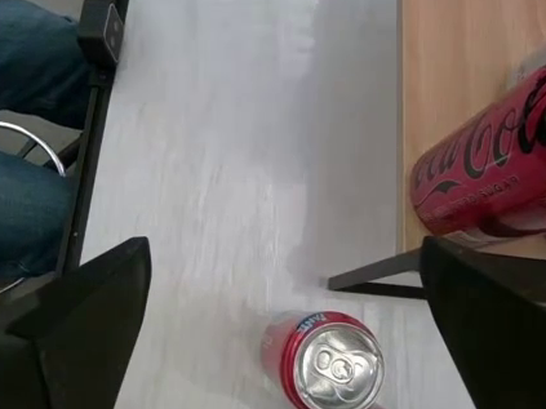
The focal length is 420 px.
Operator: In gripper terms, how much left/right and up/down until the tool tip points at the can near <322, 358>?
A) 31 mm left, then 121 mm up
B) 31 mm left, then 121 mm down
C) 31 mm right, then 121 mm up
D) 31 mm right, then 121 mm down
Robot: D
Operator: How far forward along the approach axis does the can near <322, 358> sit relative to the gripper's fingertips?
A) 58 mm
B) 98 mm
Robot: B
